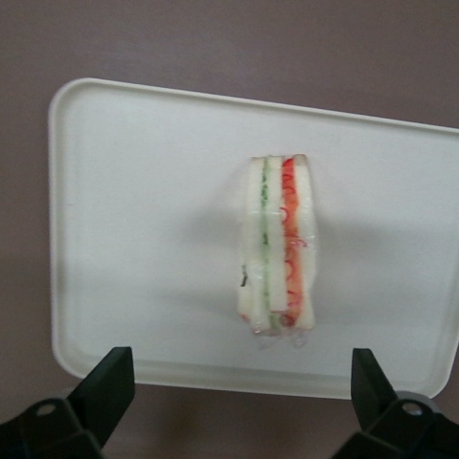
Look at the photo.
Q1. Under 10 cm from my fingertips to the tray seen at [148, 162]? Reply YES or NO.
A1. NO.

